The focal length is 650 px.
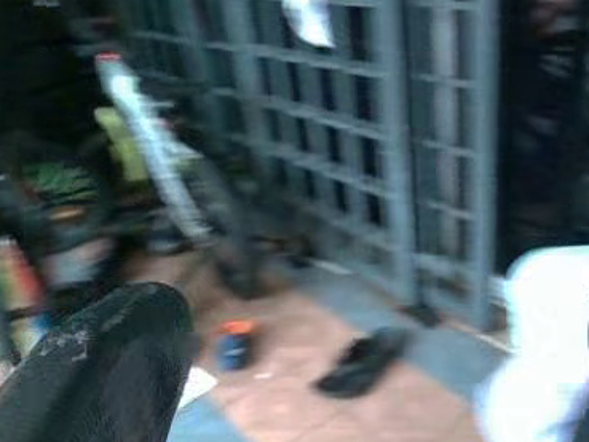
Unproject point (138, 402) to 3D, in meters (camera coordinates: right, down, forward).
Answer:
(-0.019, 0.022, 0.080)

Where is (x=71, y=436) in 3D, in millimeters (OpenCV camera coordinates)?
(-22, 21, 64)

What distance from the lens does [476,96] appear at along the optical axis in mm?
1113

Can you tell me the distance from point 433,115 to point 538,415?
94.7 cm

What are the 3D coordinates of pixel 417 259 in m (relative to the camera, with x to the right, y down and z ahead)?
(0.262, 0.082, 1.370)

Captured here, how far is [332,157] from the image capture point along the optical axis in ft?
4.941

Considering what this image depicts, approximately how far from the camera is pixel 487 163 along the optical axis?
1.146m

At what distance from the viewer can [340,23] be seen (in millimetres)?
1328

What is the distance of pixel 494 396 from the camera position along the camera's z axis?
42.9 cm

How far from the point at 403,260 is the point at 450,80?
395mm

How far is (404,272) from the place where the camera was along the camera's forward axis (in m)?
1.389

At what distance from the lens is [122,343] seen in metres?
0.078

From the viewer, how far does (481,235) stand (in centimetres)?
120.3

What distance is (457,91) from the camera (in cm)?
117.6

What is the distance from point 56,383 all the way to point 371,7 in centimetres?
124.8
